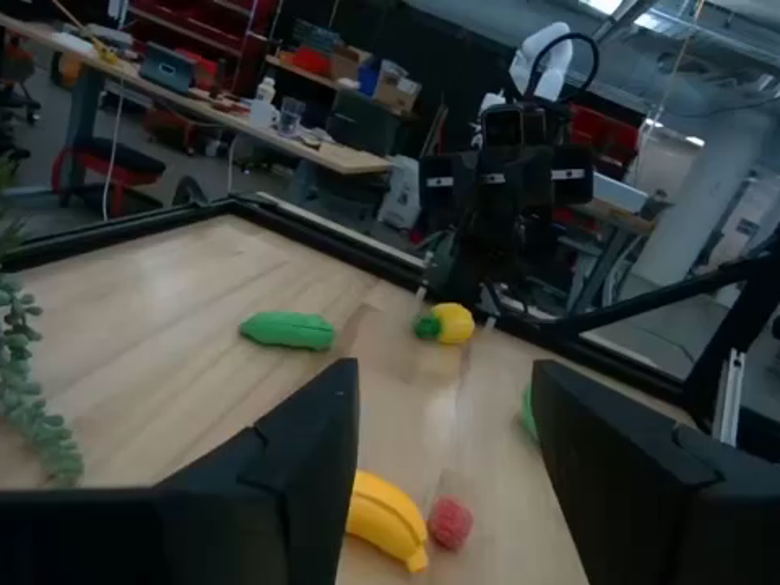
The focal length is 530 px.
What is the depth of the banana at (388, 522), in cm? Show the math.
Physical size ≈ 3.5 cm
Endpoints: (374, 547), (406, 494)
Size in pixels = √((406 - 374)² + (547 - 494)²) = 62 px
Distance = focal length · physical size / size in pixels = 530 · 3.5 / 62 = 29.9 cm
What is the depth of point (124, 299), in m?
0.458
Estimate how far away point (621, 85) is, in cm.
459.8
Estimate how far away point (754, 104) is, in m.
4.495
